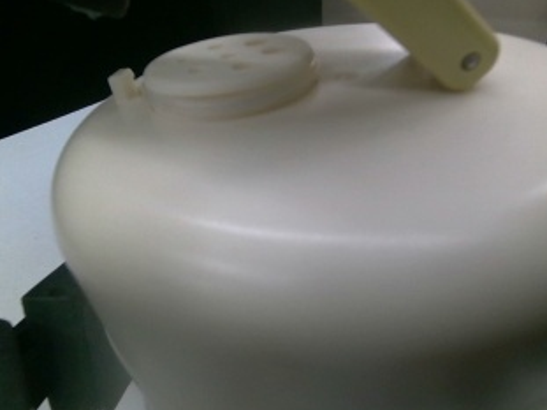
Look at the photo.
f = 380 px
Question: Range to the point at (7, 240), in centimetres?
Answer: 23.4 cm

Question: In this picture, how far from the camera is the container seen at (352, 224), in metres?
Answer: 0.054 m

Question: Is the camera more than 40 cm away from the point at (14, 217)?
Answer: no

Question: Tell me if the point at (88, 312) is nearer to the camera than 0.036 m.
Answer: no

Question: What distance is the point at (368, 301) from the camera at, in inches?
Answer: 2.0 in

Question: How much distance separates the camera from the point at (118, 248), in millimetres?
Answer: 63 mm

